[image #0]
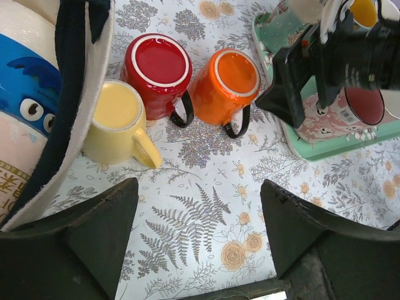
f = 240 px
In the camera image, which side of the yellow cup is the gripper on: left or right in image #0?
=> right
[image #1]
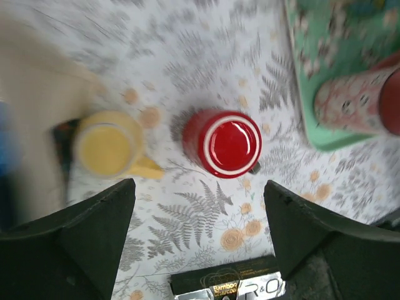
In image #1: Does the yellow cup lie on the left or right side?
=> left
